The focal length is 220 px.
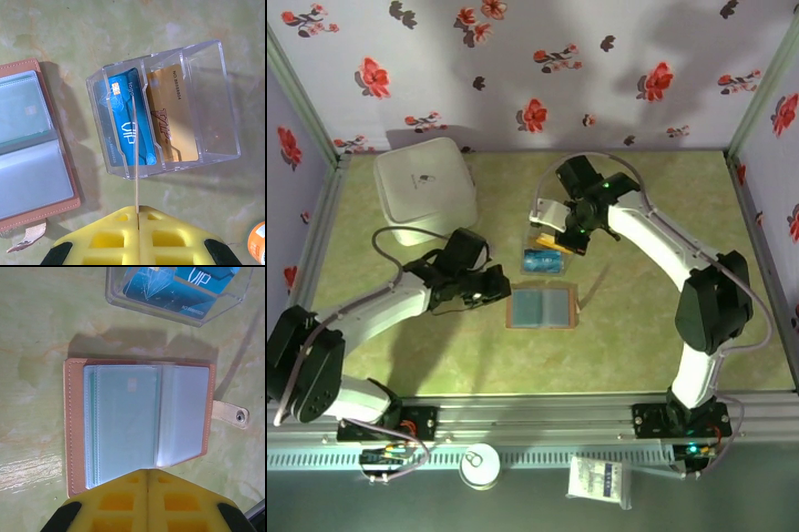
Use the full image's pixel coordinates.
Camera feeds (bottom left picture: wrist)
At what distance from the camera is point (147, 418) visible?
0.602 ft

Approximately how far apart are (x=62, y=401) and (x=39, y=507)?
0.079 metres

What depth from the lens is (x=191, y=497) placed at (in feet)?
0.228

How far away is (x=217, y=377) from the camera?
24.6 centimetres

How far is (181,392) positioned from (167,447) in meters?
0.053

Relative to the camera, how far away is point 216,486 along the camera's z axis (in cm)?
28.6

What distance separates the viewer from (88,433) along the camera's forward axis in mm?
160

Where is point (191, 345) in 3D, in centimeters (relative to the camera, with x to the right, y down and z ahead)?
(5.9, -5.5, 21.4)

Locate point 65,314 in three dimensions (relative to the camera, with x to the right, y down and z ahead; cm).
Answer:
(-4.5, -5.7, 14.6)

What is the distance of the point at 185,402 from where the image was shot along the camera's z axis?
0.676 ft

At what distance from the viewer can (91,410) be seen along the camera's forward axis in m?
0.157

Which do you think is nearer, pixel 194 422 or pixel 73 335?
pixel 73 335

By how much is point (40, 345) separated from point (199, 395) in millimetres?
151

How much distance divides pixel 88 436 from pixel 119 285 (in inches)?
4.39

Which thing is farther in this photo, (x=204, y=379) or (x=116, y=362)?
(x=204, y=379)

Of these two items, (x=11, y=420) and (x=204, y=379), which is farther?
(x=204, y=379)

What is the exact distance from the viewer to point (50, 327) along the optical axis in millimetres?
143
